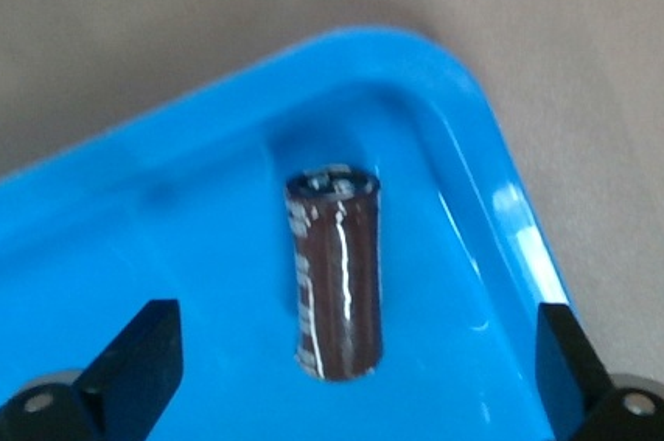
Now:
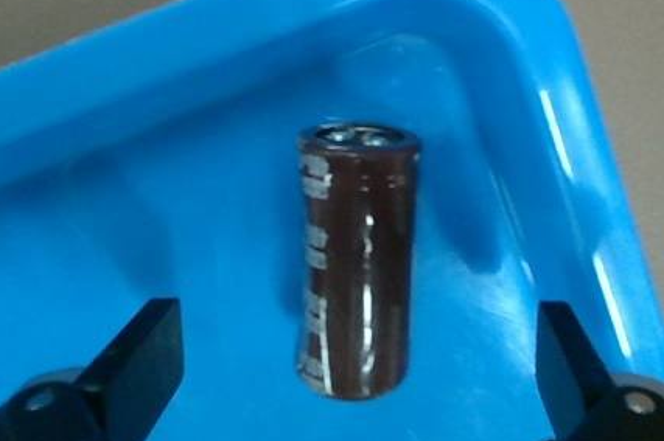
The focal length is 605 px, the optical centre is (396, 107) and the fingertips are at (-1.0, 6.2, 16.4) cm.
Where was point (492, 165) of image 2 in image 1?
[440, 189]
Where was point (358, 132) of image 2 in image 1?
[331, 178]
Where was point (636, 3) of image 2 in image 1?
[556, 57]
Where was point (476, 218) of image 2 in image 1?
[432, 233]
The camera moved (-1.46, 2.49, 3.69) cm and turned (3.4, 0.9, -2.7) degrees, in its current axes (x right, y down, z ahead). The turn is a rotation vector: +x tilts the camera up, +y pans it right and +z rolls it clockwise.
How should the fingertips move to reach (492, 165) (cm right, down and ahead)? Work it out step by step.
Same point in image 1: (440, 189)
Lens distortion: small
With the camera's turn undone = (440, 189) rotated by (-3.4, -0.9, 2.7) degrees = (426, 228)
Shift in x = 426 − 492 = -66 px
Pixels from centre = 426 − 396 = 30 px
Depth = (focal length × move right − pixels from centre × move ahead) / shift = (605 × (-1.46) − 30 × 3.69) / (-66) = (-883.3 − 110.7) / (-66) = -994 / (-66) = 15.1 cm
Right of the camera = (x − centre x) × depth / focal length = (492 − 396) × 15.1 / 605 = 2.4 cm
Down from the camera = (y − centre y) × depth / focal length = (165 − 107) × 15.1 / 605 = 1.4 cm
Offset = (right, down, depth) − fingertips = (2.4, 1.4, 15.1) − (-1.0, 6.2, 16.4) = (3.4, -4.8, -1.3) cm
Between the fingers? no
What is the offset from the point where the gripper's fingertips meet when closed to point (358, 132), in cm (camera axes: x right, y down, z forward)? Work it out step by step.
Same point in image 1: (331, 178)
Lens distortion: small
With the camera's turn undone = (331, 178) rotated by (-3.4, -0.9, 2.7) degrees = (317, 211)
Shift in y = 211 − 132 = 79 px
Pixels from centre = 211 − 107 = 104 px
Depth = (focal length × move down − pixels from centre × move ahead) / shift = (605 × 2.49 − 104 × 3.69) / 79 = (1506.45 − 383.76) / 79 = 1122.69 / 79 = 14.2 cm
Right of the camera = (x − centre x) × depth / focal length = (358 − 396) × 14.2 / 605 = -0.9 cm
Down from the camera = (y − centre y) × depth / focal length = (132 − 107) × 14.2 / 605 = 0.6 cm
Offset = (right, down, depth) − fingertips = (-0.9, 0.6, 14.2) − (-1.0, 6.2, 16.4) = (0.1, -5.6, -2.2) cm
Between the fingers? no
